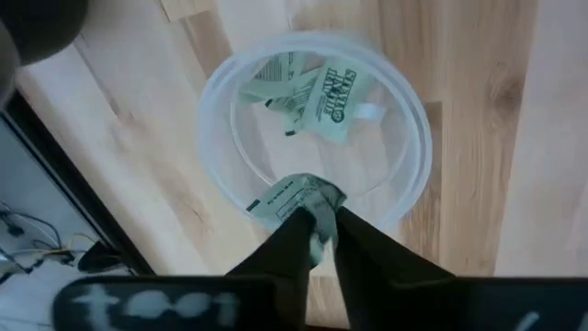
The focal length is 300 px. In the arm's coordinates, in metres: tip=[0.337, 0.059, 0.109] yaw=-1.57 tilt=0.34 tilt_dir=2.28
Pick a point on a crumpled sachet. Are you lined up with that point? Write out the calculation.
Crumpled sachet: pixel (296, 199)
Spot straight below the gripper: (352, 115)
Gap right in the picture ≈ -0.010 m
Gap up in the picture ≈ 0.007 m, ignoring height (the point only appears below the landing spot because of the viewpoint)
Picture right, in the arm's axes = (cos(yaw), sin(yaw)) = (cos(-1.57), sin(-1.57)) = (0.001, -1.000)
Picture up, in the arm's axes = (-sin(yaw), cos(yaw)) = (1.000, 0.001)
Move = gap right × picture right + gap up × picture up = -0.010 × (0.001, -1.000) + 0.007 × (1.000, 0.001) = (0.007, 0.010) m
Goal = tip + move = (0.337, 0.059) + (0.007, 0.010) = (0.344, 0.069) m
Distance to move = √(0.007² + 0.010²) = 0.012 m
Lined up (within 0.02 m)? 0.012 < 0.02, so yes
